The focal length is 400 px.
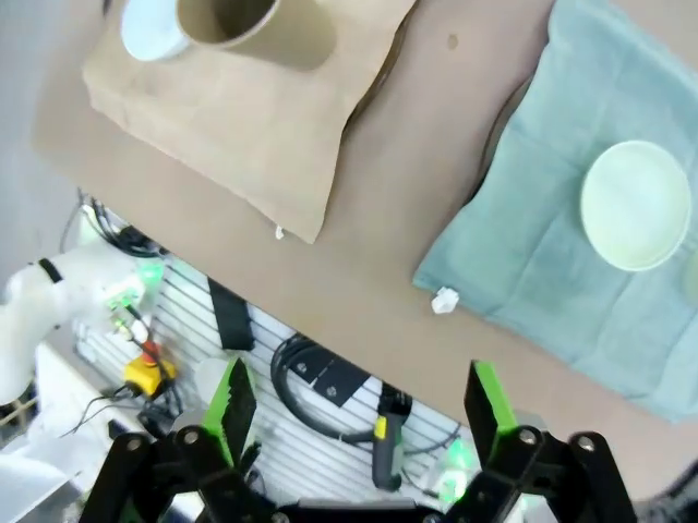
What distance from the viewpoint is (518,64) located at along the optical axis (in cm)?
31.8

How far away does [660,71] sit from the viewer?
25.9cm

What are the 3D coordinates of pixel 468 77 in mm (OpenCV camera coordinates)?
(109, -183, 334)

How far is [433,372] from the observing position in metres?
0.43

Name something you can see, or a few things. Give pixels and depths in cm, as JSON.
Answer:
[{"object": "green bowl", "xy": [636, 205], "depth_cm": 28.2}]

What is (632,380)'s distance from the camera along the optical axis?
347mm

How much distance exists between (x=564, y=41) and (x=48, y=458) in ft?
3.39

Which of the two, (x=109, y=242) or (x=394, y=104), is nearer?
(x=394, y=104)

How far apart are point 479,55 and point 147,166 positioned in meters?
0.41

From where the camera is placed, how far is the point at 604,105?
297 mm

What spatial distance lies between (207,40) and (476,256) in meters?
0.29

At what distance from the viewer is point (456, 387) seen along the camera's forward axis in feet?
1.40

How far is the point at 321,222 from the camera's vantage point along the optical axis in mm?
402

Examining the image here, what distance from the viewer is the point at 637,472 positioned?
0.40 m

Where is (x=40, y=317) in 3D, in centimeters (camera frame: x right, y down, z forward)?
(-46.3, 7.0, 45.5)

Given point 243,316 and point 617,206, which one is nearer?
point 617,206

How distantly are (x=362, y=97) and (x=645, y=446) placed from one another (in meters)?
0.55

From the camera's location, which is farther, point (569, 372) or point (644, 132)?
point (569, 372)
